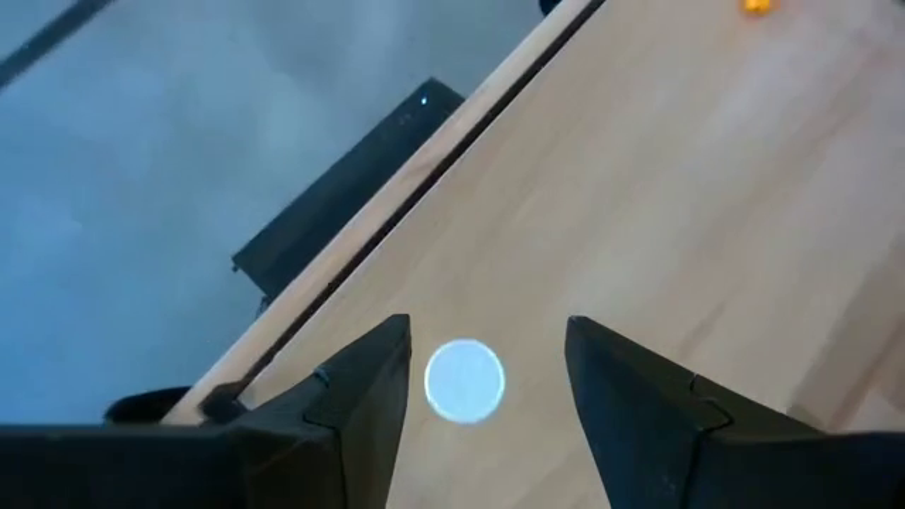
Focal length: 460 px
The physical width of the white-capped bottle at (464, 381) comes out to 27 millimeters.
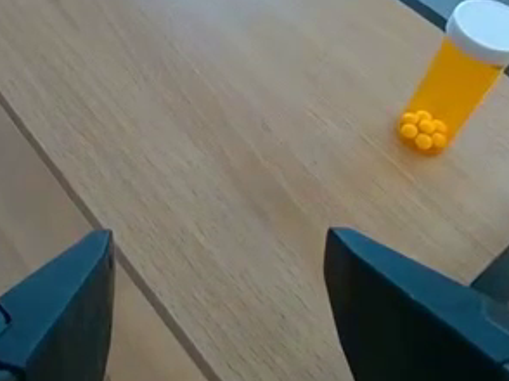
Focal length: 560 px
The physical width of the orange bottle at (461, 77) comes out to 23 millimeters.
